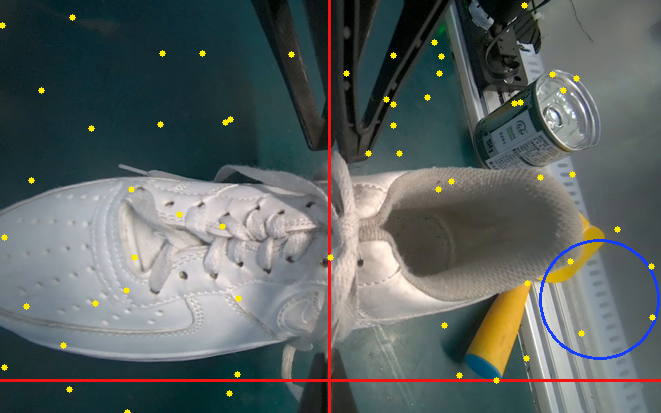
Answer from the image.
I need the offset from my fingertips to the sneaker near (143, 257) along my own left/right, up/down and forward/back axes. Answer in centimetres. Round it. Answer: 8 to the left / 3 up / 2 forward
